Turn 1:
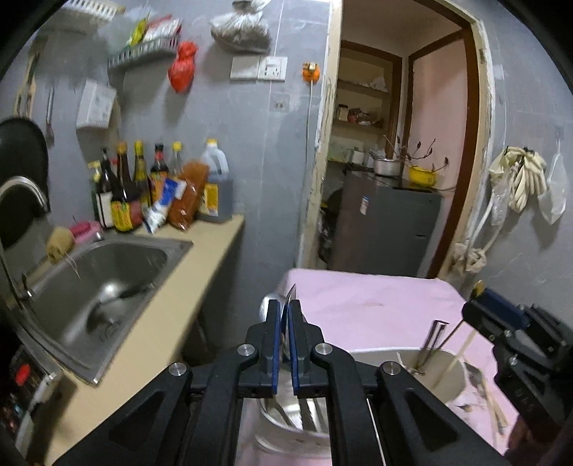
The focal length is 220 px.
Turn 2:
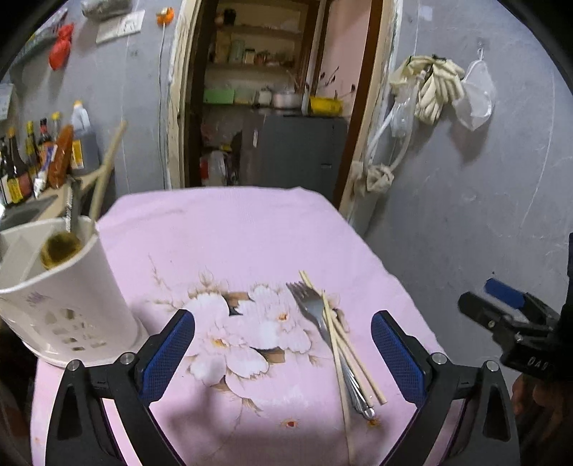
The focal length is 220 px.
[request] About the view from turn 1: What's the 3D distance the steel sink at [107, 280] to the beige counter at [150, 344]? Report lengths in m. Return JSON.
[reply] {"answer_m": 0.410}
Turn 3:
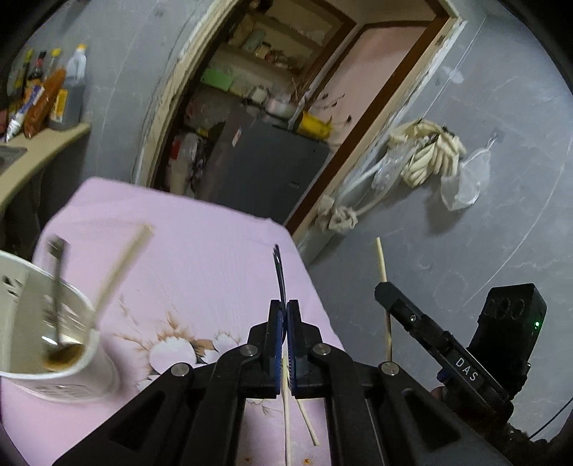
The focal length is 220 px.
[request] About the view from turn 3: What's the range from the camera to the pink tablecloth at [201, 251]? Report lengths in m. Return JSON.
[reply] {"answer_m": 0.323}
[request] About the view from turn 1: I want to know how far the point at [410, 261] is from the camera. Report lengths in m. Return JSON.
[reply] {"answer_m": 1.248}
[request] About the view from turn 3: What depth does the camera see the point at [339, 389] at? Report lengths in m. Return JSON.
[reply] {"answer_m": 0.059}
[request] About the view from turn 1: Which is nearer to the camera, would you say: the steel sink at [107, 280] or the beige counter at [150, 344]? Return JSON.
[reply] {"answer": "beige counter"}
